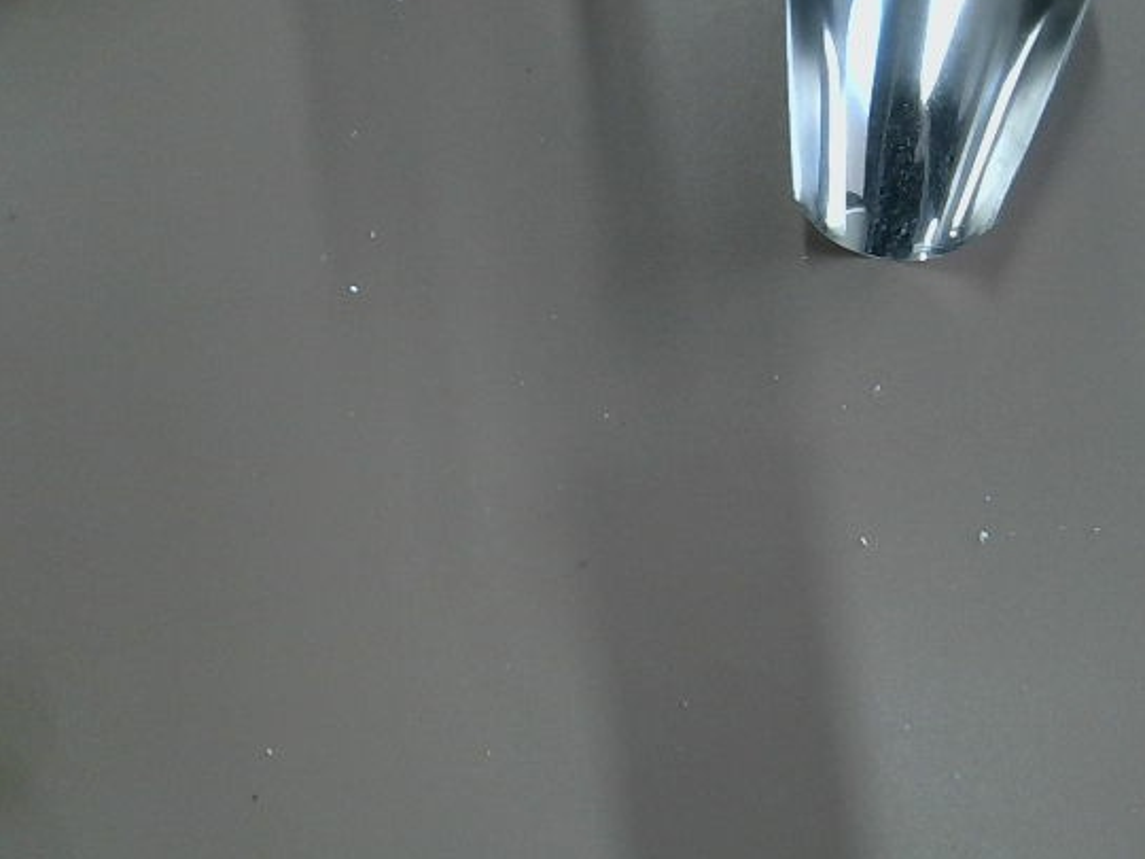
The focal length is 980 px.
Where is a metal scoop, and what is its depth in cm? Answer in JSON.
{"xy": [931, 20], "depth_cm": 32.4}
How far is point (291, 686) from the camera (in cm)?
41.2
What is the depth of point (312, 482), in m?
0.409
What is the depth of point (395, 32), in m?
0.399
